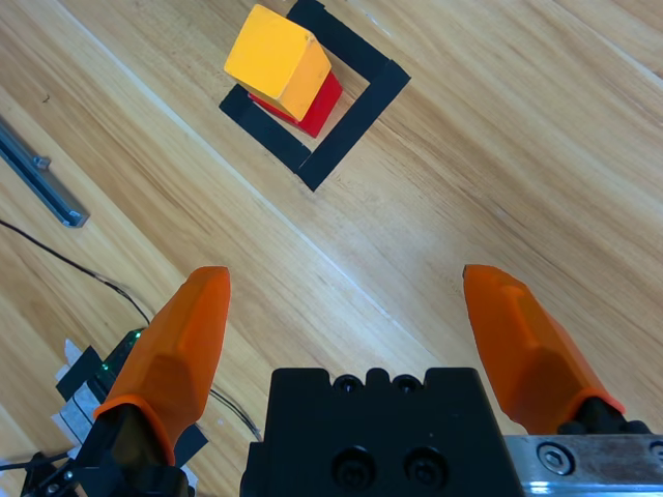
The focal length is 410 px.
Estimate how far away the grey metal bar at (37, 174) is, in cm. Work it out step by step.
Real span: about 2.6 cm
Opposite edges: (27, 184), (50, 163)
Span in pixels = sqrt((50 - 27)^2 + (184 - 163)^2) = 31 px
Distance from the camera = focal length * real span / span in pixels = 410 * 2.6 / 31 = 34.4 cm
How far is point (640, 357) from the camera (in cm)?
24.7
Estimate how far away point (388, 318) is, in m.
0.284
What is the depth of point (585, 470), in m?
0.070
